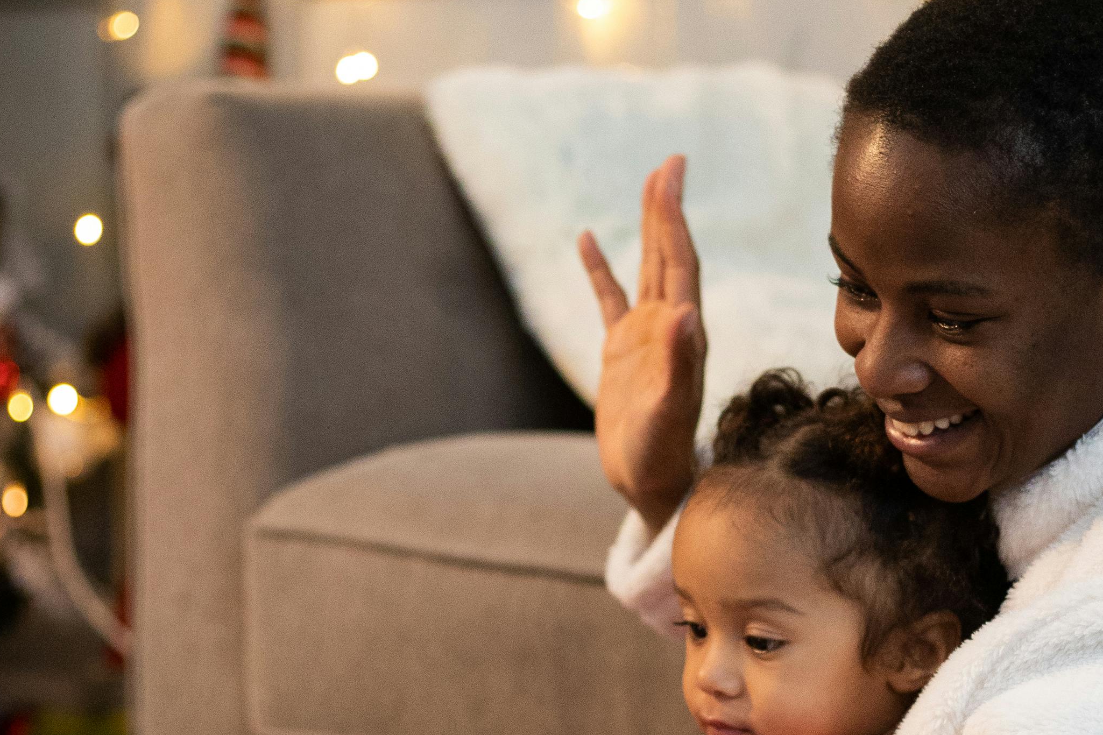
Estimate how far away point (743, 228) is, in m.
2.354
